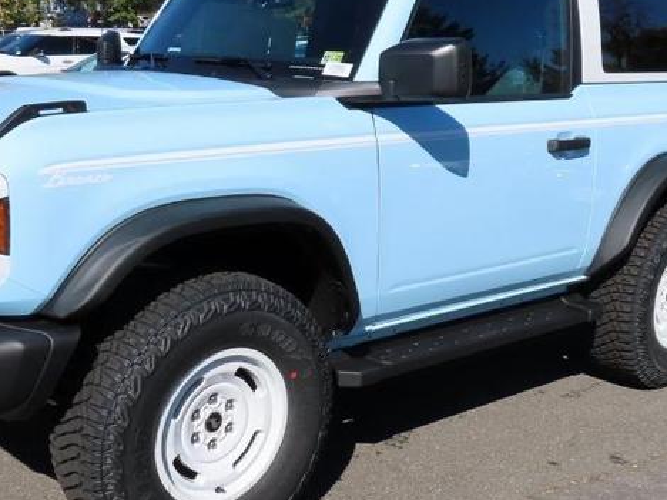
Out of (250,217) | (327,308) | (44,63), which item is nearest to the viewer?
(250,217)

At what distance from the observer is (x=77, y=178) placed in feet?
8.87

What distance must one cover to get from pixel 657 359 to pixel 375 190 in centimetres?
213

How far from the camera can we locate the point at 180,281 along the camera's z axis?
123 inches

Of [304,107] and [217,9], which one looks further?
[217,9]

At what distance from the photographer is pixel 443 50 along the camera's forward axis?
124 inches

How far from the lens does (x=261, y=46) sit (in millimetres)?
3891

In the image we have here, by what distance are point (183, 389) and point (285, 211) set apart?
634 millimetres

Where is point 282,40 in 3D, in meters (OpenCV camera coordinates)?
(-0.20, -0.81, 3.82)

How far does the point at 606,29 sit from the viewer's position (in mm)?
4473

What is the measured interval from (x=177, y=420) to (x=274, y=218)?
0.70m

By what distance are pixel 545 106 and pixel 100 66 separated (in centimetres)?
206

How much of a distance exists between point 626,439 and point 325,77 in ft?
6.79

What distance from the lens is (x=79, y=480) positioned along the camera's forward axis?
9.49 feet

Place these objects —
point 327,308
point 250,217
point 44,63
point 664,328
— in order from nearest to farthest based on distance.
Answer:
point 250,217
point 327,308
point 664,328
point 44,63

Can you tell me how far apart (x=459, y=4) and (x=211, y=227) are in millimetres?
1548

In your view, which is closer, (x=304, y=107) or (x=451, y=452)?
(x=304, y=107)

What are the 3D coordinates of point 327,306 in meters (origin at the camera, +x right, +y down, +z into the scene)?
(-0.03, 0.20, 3.54)

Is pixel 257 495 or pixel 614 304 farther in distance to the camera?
pixel 614 304

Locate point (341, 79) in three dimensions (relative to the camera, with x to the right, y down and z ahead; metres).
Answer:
(0.03, -0.60, 3.48)

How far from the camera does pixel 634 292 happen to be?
4.60 metres

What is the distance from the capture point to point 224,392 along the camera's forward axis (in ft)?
10.5

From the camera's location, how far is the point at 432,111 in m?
3.61
